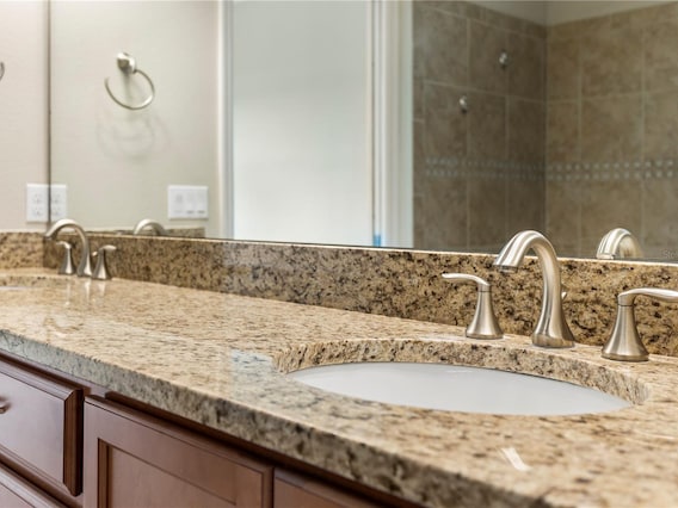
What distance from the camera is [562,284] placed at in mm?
1081

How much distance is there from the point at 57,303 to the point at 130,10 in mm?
1100

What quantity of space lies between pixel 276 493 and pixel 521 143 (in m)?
0.65

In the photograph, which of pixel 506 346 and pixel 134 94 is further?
pixel 134 94

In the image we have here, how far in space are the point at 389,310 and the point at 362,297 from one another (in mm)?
69

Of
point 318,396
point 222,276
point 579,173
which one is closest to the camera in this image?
point 318,396

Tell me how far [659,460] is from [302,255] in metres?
0.98

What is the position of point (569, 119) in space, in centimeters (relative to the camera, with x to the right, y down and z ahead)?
(32, -19, 107)

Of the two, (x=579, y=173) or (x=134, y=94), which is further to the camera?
(x=134, y=94)

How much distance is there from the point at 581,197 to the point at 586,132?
0.09 meters

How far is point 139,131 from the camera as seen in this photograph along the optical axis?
220 cm

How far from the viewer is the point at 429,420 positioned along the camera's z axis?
670mm

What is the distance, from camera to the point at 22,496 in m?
1.13

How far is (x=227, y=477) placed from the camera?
0.75 meters

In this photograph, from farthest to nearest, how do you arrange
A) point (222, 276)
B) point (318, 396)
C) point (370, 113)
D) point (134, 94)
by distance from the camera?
point (134, 94), point (222, 276), point (370, 113), point (318, 396)

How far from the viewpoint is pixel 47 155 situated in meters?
2.31

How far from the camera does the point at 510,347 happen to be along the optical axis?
1022 millimetres

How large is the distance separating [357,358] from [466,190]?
1.06 feet

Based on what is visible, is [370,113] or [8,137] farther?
[8,137]

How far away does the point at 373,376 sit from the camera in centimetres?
106

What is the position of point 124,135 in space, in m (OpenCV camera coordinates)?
(-0.63, -0.35, 2.23)

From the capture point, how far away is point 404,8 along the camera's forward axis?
135 cm

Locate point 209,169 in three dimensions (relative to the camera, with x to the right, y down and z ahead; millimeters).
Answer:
(-325, -211, 1910)
